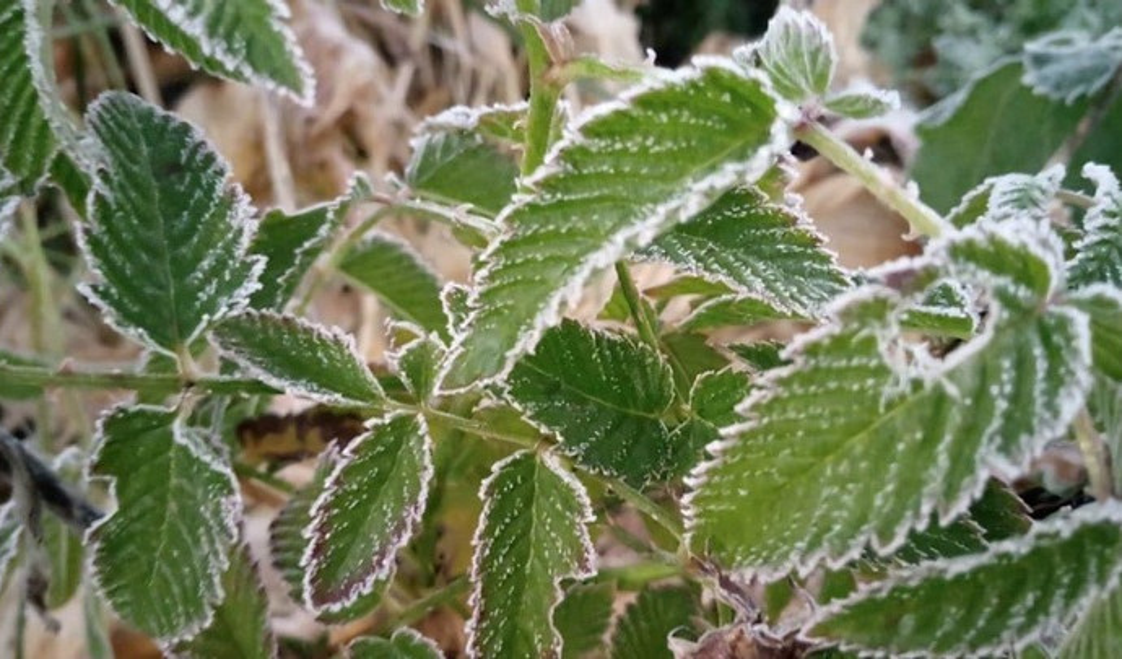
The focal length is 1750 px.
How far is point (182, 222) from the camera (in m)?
0.258
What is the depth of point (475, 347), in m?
0.206
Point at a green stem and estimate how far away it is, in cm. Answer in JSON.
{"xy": [874, 179], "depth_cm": 20.8}
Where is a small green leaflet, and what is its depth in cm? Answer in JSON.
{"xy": [895, 414], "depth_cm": 19.4}
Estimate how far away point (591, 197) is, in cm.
20.2
